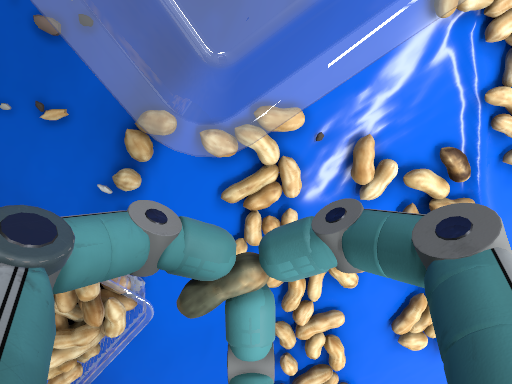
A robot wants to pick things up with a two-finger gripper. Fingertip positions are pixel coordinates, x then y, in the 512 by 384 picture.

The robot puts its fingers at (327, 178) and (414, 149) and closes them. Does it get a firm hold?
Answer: Yes

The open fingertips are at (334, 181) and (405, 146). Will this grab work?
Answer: Yes

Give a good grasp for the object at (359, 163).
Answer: [[336, 178], [404, 150]]

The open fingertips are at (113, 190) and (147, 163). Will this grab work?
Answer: Yes

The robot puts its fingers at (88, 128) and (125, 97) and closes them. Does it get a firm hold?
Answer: No

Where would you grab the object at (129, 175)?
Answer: [[105, 161], [153, 191]]

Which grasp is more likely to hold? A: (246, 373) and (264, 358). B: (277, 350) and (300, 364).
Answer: B

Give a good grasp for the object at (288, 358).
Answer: [[278, 368], [297, 347]]

